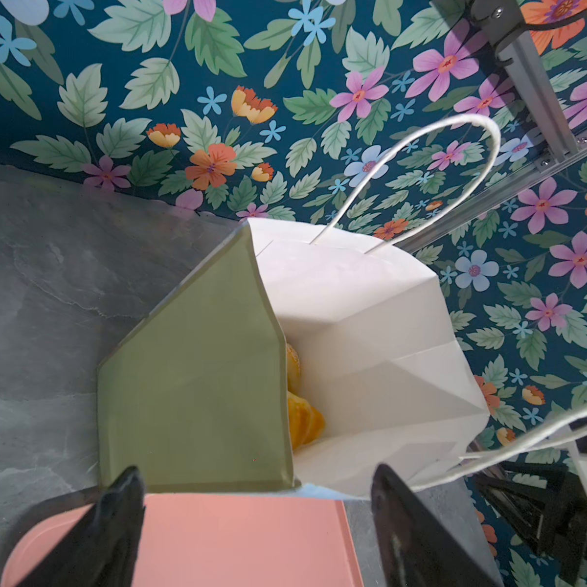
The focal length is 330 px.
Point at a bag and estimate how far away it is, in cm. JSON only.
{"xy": [193, 377], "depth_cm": 18.3}
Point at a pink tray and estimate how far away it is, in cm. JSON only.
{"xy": [238, 541], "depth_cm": 36.1}
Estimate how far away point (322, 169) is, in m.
0.53
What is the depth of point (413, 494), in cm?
8.1
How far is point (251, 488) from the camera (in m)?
0.14
